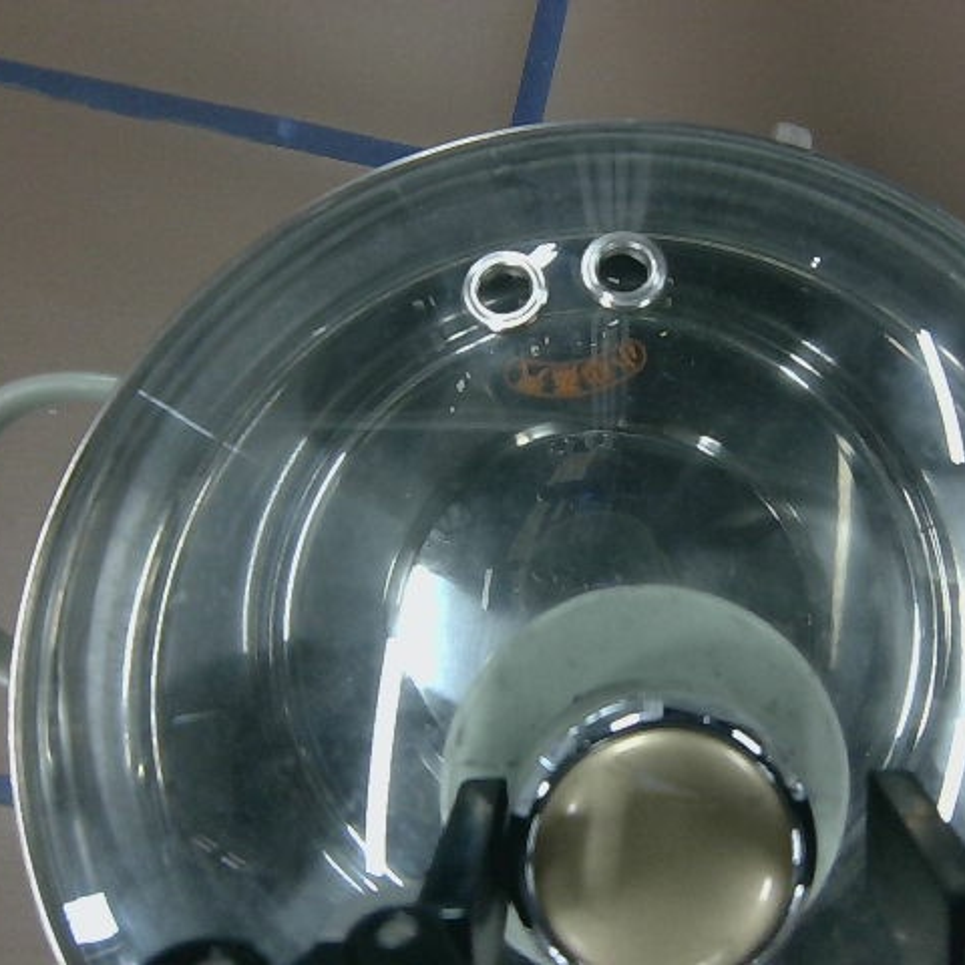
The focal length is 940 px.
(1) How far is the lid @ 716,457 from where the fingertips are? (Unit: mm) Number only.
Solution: 83
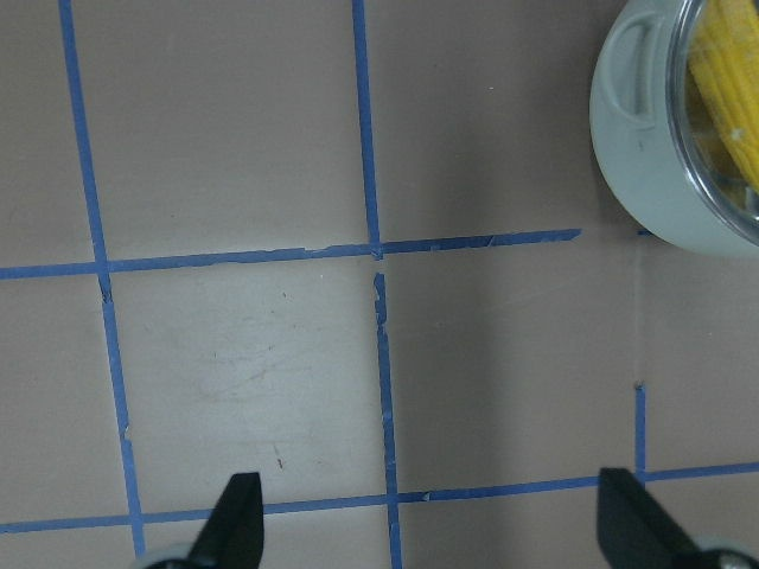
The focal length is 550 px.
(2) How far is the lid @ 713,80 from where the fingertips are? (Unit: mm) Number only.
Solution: 390
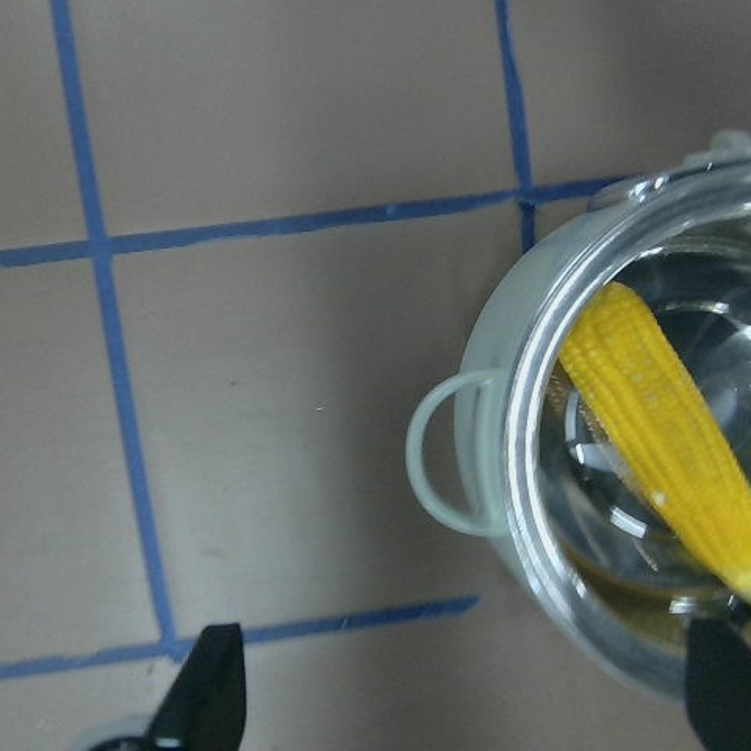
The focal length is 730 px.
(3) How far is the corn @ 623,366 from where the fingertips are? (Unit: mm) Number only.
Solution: 203
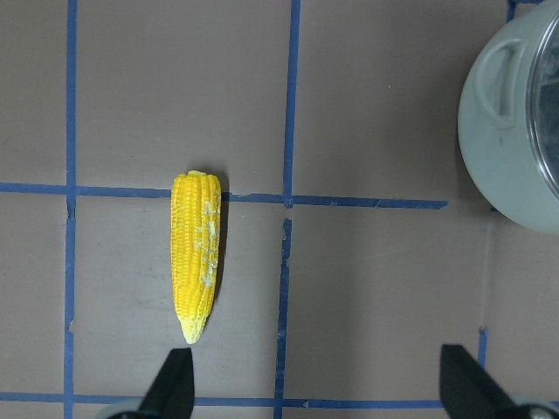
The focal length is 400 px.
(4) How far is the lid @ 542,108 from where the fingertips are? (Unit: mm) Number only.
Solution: 305
